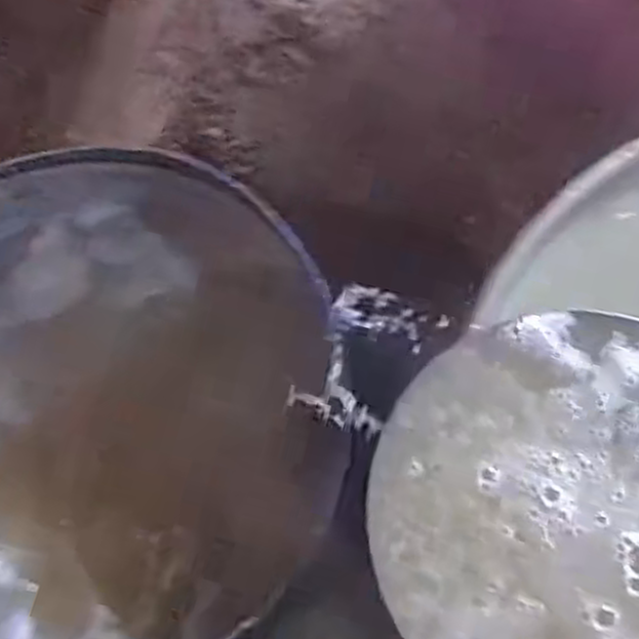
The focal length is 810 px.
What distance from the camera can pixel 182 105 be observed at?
1.650 meters

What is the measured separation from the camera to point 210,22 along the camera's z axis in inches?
66.29

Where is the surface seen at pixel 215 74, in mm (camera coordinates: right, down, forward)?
(-218, -510, 1684)

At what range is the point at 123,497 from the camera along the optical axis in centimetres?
93.5

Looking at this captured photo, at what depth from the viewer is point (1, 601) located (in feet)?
2.863

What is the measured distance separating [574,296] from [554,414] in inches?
20.15

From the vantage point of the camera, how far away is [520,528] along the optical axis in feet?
1.782

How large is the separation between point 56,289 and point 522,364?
24.93 inches

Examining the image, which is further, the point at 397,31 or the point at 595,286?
the point at 397,31

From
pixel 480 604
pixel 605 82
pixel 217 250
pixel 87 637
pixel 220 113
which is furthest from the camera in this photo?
pixel 220 113

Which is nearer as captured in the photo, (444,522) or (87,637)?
(444,522)

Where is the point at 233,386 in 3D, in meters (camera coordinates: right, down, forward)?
(-0.102, 0.078, 0.949)

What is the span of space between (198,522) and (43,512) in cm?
18.4

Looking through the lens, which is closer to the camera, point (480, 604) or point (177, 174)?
point (480, 604)

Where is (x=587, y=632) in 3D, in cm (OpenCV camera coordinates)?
(17.0, 20.0, 52.4)

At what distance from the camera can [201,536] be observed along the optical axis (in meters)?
0.901

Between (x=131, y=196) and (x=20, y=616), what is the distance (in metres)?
0.502

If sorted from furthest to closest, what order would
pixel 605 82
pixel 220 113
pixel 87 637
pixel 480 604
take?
pixel 220 113 > pixel 605 82 > pixel 87 637 > pixel 480 604

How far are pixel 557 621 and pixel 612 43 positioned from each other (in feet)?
3.989

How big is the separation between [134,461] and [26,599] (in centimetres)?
18.8

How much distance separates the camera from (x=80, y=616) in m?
0.871

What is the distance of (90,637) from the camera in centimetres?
85.8

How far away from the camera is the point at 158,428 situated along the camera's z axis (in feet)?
3.151
